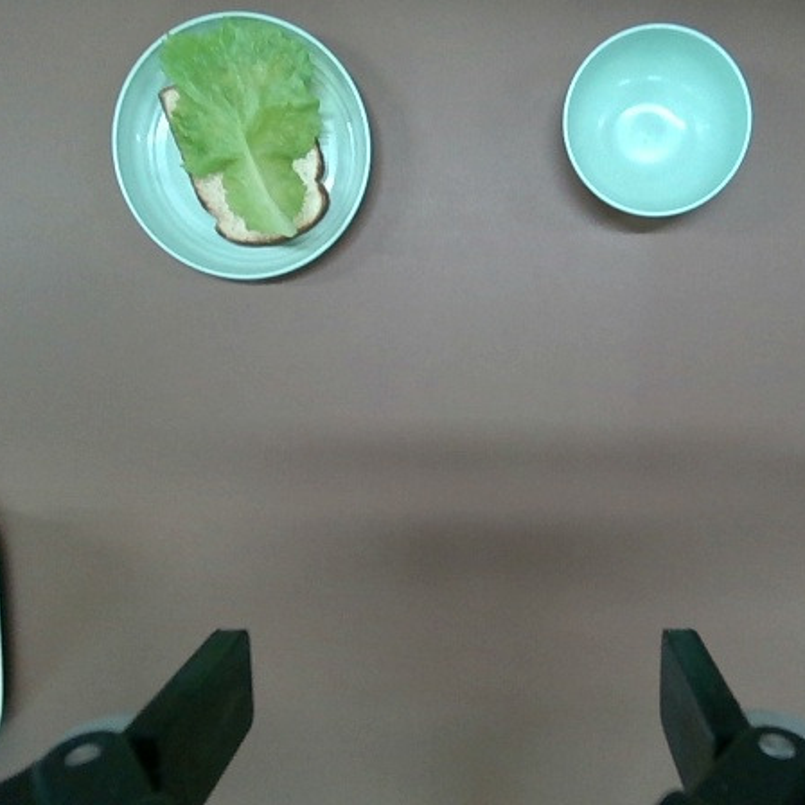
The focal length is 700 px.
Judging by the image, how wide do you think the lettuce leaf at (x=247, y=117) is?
The lettuce leaf at (x=247, y=117): about 0.112 m.
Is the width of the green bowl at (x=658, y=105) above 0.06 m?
yep
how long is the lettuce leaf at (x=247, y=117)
It comes to about 0.167 m.
